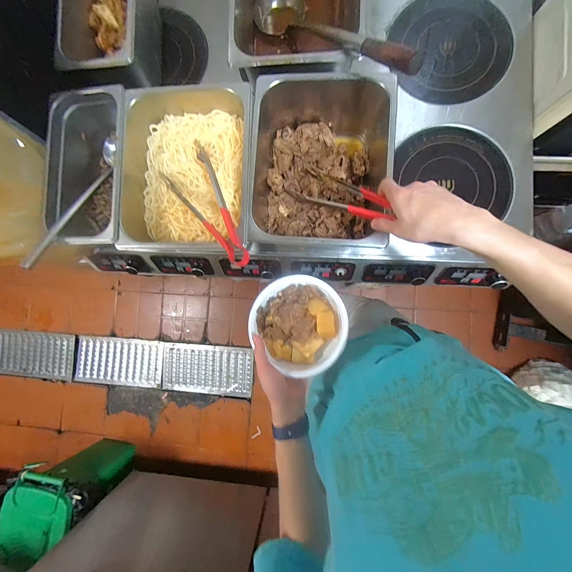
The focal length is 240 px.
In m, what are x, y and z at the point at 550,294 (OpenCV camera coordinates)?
(0.298, 0.010, 0.276)

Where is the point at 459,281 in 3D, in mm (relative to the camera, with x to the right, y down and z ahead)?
(431, -12, 610)

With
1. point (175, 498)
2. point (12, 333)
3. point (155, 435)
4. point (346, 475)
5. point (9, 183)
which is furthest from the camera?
point (12, 333)

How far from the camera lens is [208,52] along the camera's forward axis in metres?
0.655

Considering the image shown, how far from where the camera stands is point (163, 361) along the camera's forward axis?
161.9 centimetres

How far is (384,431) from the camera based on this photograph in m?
0.289

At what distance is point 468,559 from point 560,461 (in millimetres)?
90

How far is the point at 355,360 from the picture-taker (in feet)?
1.451

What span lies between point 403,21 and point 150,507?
224.6cm

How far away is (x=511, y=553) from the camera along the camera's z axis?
0.498 ft

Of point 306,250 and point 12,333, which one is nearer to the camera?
point 306,250

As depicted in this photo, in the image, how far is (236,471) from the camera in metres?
1.569

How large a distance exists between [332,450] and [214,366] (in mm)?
1364

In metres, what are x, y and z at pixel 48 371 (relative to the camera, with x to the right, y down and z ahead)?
(-1.675, 0.603, 1.729)

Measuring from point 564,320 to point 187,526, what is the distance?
1.869 metres

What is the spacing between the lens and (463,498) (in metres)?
0.189

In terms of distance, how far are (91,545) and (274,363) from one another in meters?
1.470

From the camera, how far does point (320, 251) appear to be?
22.64 inches

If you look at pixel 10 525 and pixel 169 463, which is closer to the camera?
pixel 10 525

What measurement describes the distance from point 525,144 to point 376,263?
0.437 m

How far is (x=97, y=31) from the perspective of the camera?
579 mm

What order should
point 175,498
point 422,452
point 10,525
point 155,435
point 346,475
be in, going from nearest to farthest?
point 422,452
point 346,475
point 10,525
point 175,498
point 155,435

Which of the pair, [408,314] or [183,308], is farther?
[183,308]
